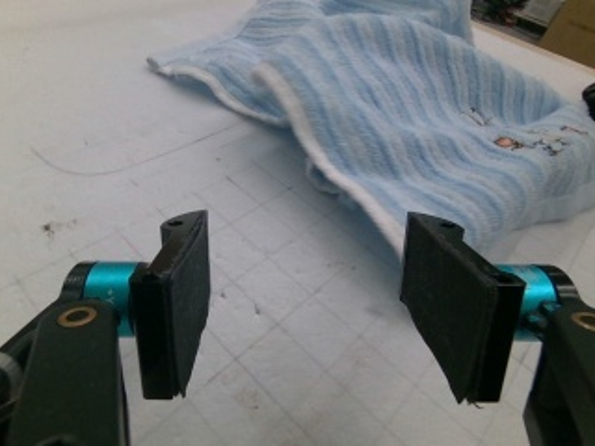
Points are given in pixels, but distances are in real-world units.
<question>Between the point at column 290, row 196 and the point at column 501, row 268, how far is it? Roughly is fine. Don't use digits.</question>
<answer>thirteen centimetres</answer>
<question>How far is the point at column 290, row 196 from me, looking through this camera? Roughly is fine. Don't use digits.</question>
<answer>twenty centimetres</answer>
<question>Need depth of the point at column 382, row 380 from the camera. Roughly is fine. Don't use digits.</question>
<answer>fourteen centimetres</answer>
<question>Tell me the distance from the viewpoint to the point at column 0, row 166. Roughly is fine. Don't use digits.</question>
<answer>seventeen centimetres</answer>
